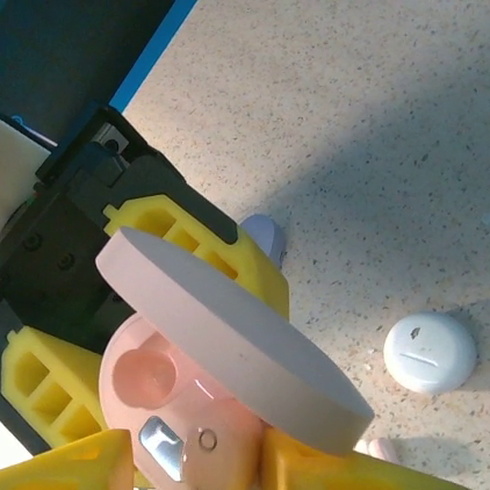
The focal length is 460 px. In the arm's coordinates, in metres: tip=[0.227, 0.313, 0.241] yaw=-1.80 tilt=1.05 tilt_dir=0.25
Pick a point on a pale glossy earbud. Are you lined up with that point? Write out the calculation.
Pale glossy earbud: at (221, 455)
Spot straight below the gripper: (197, 452)
Gap right in the image: about 0.007 m
Gap up in the image: about 0.000 m
Image right, in the arm's axes = (cos(yaw), sin(yaw)) = (cos(-1.80), sin(-1.80)) = (-0.227, -0.974)
Image up, in the arm's axes = (-sin(yaw), cos(yaw)) = (0.974, -0.227)
Move = gap right * image right + gap up * image up = 0.007 * (-0.227, -0.974) + 0.000 * (0.974, -0.227) = (-0.002, -0.007) m
Target = tip + move = (0.227, 0.313) + (-0.002, -0.007) = (0.225, 0.306) m
Distance to move = sqrt((-0.002)^2 + (-0.007)^2) = 0.007 m
Lined up (within 0.02 m)? 0.007 < 0.02, so yes
